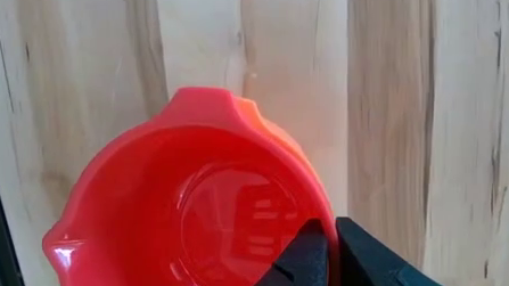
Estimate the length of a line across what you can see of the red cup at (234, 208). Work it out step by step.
Physical size ≈ 7.5 cm
Edge pixels: (71, 195), (333, 216)
Size in the image = √((333 − 71)² + (216 − 195)²) = 263 px
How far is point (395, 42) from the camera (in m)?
0.179
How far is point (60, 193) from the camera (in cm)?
19.3
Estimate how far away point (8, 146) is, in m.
0.185
